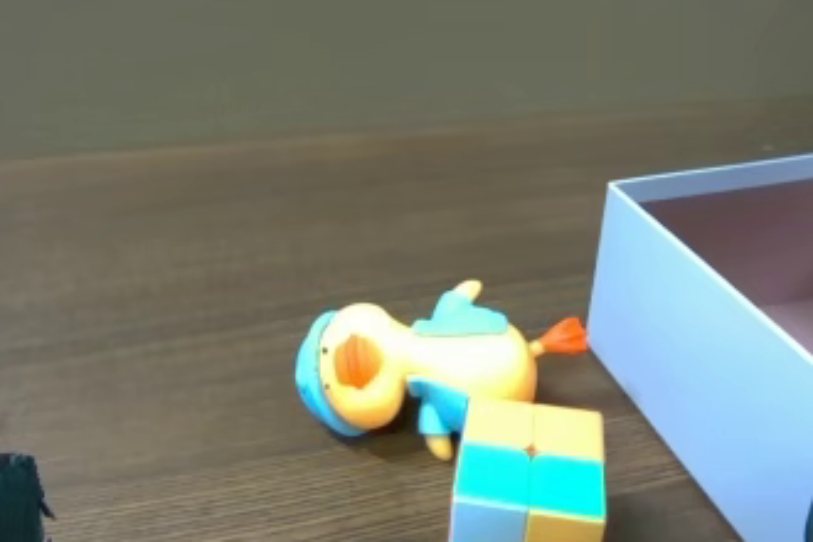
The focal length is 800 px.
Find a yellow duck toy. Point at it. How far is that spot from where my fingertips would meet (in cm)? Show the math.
Where the fingertips would meet: at (422, 494), depth ≈ 9.5 cm
Yellow duck toy: at (447, 358), depth ≈ 32.7 cm
Forward = object depth - fingertip depth = 32.7 - 9.5 = 23.2 cm
Right of the fingertips ≈ 0.8 cm
Down from the fingertips ≈ 2.6 cm
Straight-line distance = √(forward² + right² + down²) = √(23.2² + 0.8² + 2.6²) = 23.4 cm
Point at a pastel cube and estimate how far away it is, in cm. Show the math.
Position in the image: (567, 429)
Edges: (533, 428), (602, 436)
Span in pixels = √((602 - 533)² + (436 - 428)²) = 69 px
Physical span ≈ 2.4 cm
Depth = focal length × physical span / span in pixels = 800 × 2.4 / 69 = 27.8 cm
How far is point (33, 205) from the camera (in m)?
0.520
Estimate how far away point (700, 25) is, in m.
0.674
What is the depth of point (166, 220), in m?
0.504
